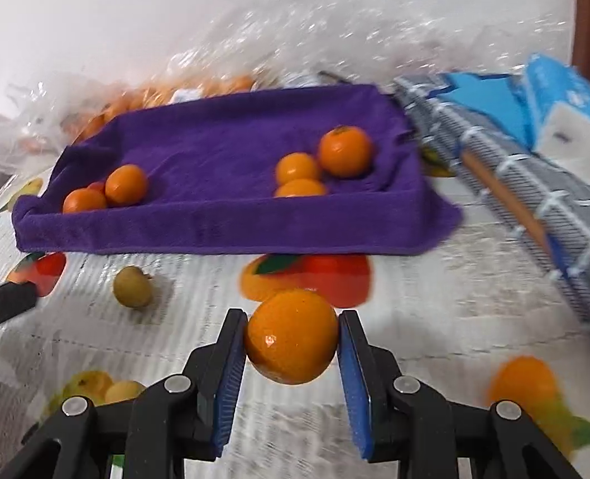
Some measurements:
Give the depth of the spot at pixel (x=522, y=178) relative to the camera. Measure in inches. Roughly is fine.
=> 7 in
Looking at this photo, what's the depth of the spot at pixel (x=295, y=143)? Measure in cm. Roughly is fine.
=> 32 cm
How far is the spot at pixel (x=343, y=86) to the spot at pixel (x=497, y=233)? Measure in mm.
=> 234 mm
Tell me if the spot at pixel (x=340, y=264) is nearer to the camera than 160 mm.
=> no
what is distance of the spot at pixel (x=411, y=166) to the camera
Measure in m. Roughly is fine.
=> 0.23 m
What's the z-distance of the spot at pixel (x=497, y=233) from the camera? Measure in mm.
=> 215 mm
